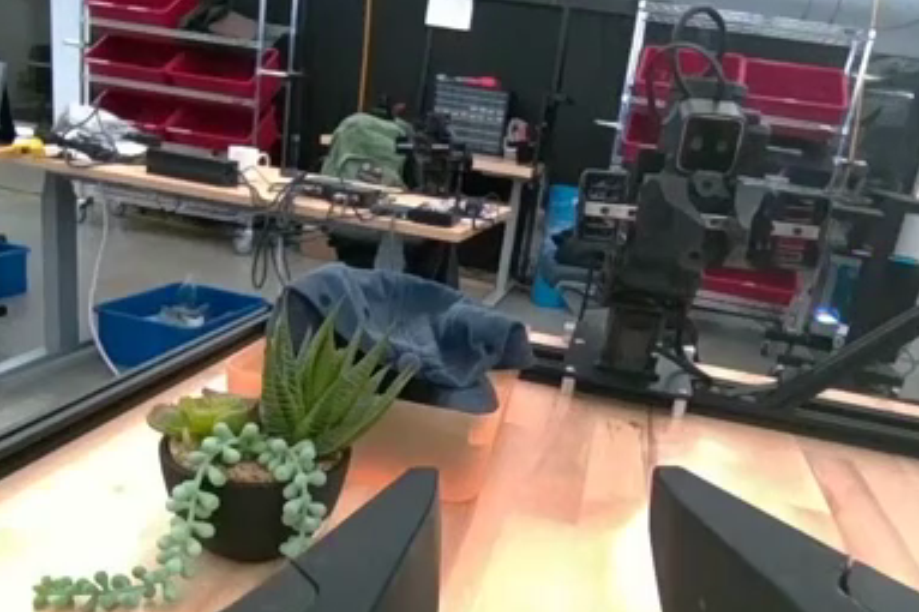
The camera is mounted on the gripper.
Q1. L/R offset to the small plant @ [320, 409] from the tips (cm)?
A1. 9.4 cm to the left

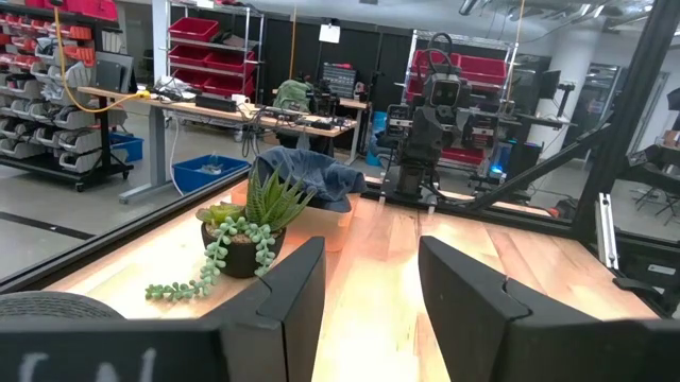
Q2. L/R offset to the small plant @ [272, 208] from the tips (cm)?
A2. 9.4 cm to the left

